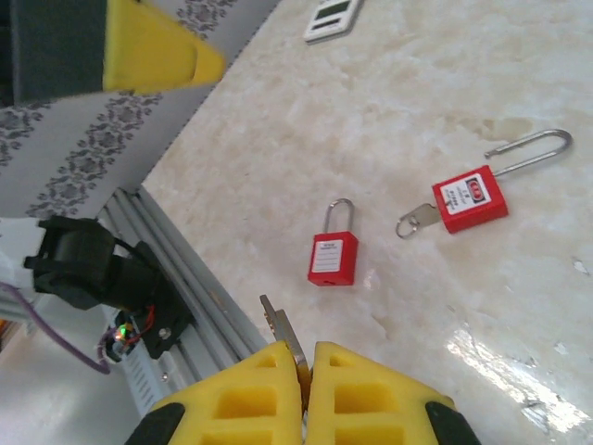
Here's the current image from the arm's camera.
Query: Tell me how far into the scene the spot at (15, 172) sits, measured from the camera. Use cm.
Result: 61
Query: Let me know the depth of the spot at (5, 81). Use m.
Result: 0.14
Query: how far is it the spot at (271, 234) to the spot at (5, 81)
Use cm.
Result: 29
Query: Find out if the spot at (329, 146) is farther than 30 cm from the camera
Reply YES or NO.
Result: YES
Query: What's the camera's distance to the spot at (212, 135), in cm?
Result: 59
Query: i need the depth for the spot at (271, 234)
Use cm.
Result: 41
